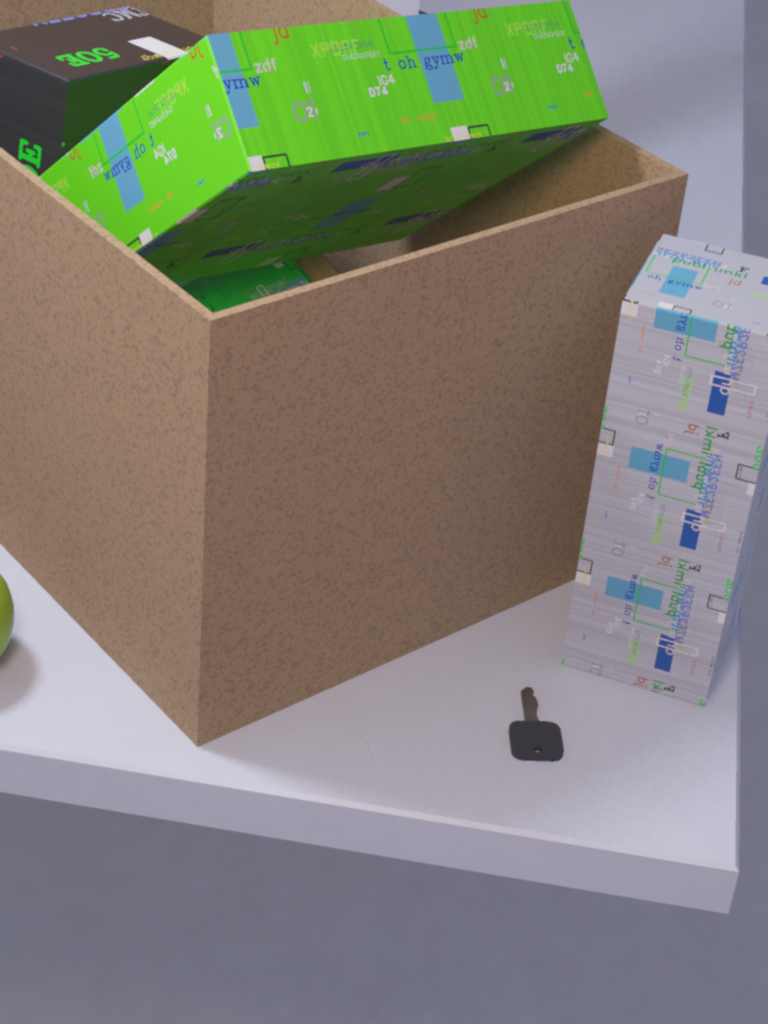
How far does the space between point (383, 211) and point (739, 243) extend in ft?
1.487

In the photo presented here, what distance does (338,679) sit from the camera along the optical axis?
916mm

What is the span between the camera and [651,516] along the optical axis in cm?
87.8

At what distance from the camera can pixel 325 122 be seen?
0.797 meters

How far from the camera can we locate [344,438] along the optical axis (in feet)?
2.729

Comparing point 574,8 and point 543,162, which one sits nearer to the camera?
point 543,162

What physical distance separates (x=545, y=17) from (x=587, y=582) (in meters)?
0.258

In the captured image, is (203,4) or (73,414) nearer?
(73,414)

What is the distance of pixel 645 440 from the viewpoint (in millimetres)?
858

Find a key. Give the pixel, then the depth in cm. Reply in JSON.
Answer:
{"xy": [534, 734], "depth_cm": 89.6}

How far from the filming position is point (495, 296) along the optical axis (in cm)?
84.6

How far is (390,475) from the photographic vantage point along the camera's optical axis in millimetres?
864

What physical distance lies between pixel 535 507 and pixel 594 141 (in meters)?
0.176

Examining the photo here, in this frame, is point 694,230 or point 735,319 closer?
point 735,319

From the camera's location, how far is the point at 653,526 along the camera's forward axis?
0.881 m

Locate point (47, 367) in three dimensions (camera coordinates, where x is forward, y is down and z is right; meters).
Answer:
(0.877, -0.065, -0.151)

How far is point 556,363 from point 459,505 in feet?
0.259

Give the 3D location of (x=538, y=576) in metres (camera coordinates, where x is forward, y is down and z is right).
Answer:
(0.977, 0.032, 0.077)
